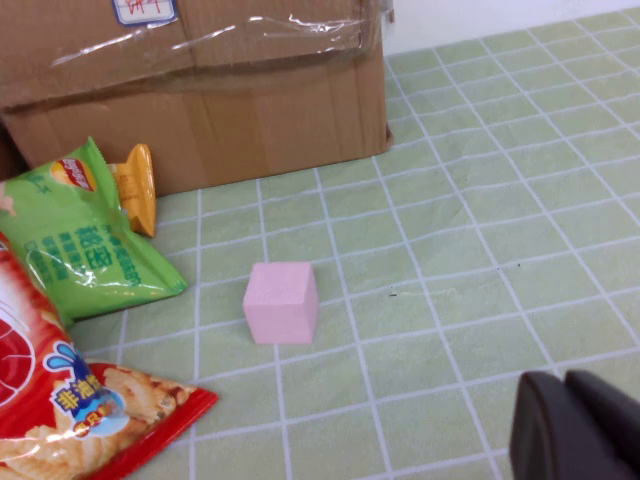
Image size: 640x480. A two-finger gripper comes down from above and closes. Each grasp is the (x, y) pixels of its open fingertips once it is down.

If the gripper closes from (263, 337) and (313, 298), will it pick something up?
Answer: No

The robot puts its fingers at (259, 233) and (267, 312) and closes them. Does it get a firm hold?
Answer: No

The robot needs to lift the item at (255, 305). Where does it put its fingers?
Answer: [[238, 313], [332, 314]]

